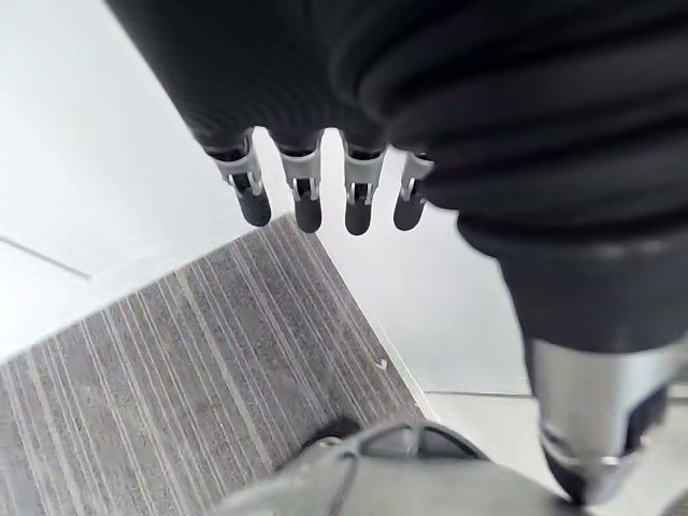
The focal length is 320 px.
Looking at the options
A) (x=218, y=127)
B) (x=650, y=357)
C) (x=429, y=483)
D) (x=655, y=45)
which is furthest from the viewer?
(x=429, y=483)

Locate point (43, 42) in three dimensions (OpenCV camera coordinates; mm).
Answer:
(-228, -162, 233)

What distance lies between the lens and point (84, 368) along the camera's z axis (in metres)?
0.580

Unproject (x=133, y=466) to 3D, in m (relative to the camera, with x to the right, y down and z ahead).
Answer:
(-0.365, 0.329, 0.535)

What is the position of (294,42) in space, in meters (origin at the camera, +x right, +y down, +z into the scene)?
(-0.012, -0.042, 0.062)

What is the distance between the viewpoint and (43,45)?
234 mm

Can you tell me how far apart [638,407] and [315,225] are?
0.177 metres

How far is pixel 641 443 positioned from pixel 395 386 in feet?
1.714

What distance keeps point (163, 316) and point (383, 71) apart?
26.20 inches

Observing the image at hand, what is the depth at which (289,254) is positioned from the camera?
63.6 cm

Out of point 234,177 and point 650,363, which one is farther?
point 234,177

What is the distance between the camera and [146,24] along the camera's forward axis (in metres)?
0.061

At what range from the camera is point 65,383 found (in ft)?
1.882

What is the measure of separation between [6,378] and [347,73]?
2.775ft

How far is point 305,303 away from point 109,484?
43.0cm

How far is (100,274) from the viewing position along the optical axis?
523mm

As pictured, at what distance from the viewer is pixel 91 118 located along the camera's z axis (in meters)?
0.301

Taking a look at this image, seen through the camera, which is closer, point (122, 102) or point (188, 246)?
point (122, 102)

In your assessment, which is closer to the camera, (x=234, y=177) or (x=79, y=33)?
(x=234, y=177)

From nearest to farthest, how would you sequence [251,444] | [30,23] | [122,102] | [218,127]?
[218,127] < [30,23] < [122,102] < [251,444]

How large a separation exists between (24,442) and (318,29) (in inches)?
32.30

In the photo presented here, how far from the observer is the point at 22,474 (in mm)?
533

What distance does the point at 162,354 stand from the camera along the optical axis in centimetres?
58.4
